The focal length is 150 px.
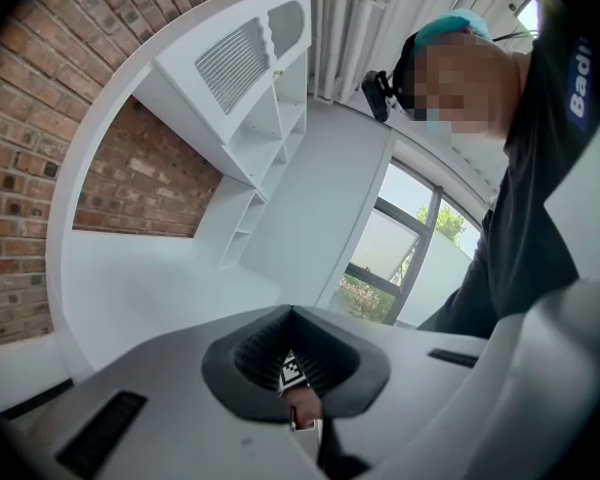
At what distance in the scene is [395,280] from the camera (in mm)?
1817

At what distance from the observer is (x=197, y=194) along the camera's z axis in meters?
0.761

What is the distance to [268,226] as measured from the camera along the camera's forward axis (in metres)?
1.385

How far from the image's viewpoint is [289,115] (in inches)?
30.50

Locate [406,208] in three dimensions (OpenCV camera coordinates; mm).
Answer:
(1358, -384, 1742)

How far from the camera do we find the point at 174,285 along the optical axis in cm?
47.8

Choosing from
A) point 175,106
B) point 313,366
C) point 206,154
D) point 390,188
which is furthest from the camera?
point 390,188

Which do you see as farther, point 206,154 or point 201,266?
point 201,266

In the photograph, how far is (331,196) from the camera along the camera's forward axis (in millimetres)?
1401

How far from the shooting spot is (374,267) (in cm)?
181.1

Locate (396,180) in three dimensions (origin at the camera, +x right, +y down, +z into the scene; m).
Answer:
(1.237, -0.750, 1.728)

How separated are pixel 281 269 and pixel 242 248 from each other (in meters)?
0.467

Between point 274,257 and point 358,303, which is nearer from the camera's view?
point 274,257

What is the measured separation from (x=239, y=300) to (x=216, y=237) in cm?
36.3

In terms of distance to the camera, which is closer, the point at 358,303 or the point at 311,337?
the point at 311,337

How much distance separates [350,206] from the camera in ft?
4.623

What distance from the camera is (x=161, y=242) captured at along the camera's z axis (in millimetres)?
551

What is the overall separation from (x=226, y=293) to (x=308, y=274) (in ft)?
2.823

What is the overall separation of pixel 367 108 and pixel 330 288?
1917 mm

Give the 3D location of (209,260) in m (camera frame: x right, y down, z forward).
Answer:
(-0.500, 0.116, 0.779)

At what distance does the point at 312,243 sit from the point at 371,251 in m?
0.870

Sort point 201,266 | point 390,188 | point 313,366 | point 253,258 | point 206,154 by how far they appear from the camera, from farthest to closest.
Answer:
point 390,188, point 253,258, point 201,266, point 206,154, point 313,366

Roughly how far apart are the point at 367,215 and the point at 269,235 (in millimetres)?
946
